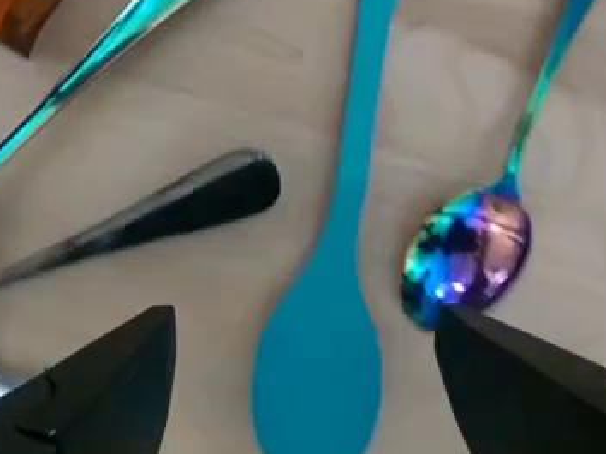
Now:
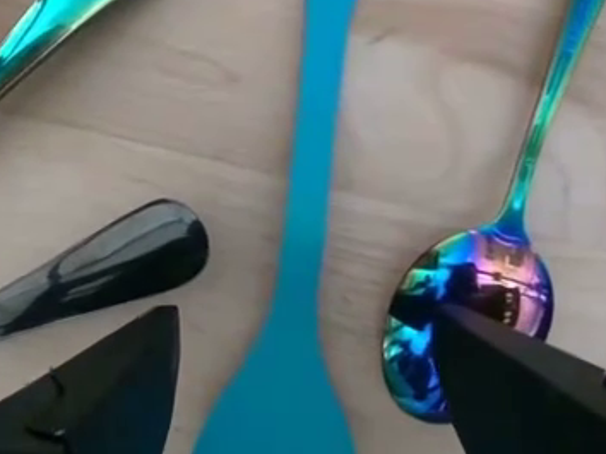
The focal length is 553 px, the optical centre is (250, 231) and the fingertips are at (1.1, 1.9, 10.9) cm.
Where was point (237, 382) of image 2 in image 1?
[290, 296]
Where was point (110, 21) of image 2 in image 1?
[199, 3]
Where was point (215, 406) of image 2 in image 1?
[271, 317]
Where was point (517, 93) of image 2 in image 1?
[516, 77]
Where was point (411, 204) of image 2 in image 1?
[430, 161]
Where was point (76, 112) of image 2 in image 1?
[168, 75]
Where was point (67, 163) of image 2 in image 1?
[160, 117]
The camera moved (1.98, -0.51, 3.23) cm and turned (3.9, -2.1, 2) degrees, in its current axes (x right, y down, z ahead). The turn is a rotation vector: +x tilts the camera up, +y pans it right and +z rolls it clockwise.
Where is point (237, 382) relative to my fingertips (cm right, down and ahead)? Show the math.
Same point in image 1: (290, 296)
Lens distortion: small
With the camera's turn undone = (290, 296) rotated by (-3.9, 2.1, -2) degrees = (314, 333)
Disparity in x = 314 - 237 = 77 px
Pixels from centre = 314 - 250 = 64 px
Depth = (focal length · move right - pixels from centre · move ahead) / disparity = (553 · 1.98 - 64 · 3.23) / 77 = (1094.94 - 206.72) / 77 = 888.22 / 77 = 11.5 cm
Right of the camera = (x - centre x) · depth / focal length = (237 - 250) · 11.5 / 553 = -0.3 cm
Down from the camera = (y - centre y) · depth / focal length = (382 - 231) · 11.5 / 553 = 3.1 cm
Offset = (right, down, depth) - fingertips = (-0.3, 3.1, 11.5) - (1.1, 1.9, 10.9) = (-1.4, 1.2, 0.6) cm
Between the fingers? maybe
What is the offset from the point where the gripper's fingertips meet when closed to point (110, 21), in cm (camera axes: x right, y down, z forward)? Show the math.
Same point in image 1: (199, 3)
Lens distortion: small
With the camera's turn undone = (199, 3) rotated by (-3.9, 2.1, -2) degrees = (213, 48)
Disparity in x = 213 - 110 = 103 px
Pixels from centre = 213 - 250 = -37 px
Depth = (focal length · move right - pixels from centre · move ahead) / disparity = (553 · 1.98 - (-37) · 3.23) / 103 = (1094.94 - (-119.51)) / 103 = 1214.45 / 103 = 11.8 cm
Right of the camera = (x - centre x) · depth / focal length = (110 - 250) · 11.8 / 553 = -3.0 cm
Down from the camera = (y - centre y) · depth / focal length = (21 - 231) · 11.8 / 553 = -4.5 cm
Offset = (right, down, depth) - fingertips = (-3.0, -4.5, 11.8) - (1.1, 1.9, 10.9) = (-4.1, -6.4, 0.9) cm
Between the fingers? no
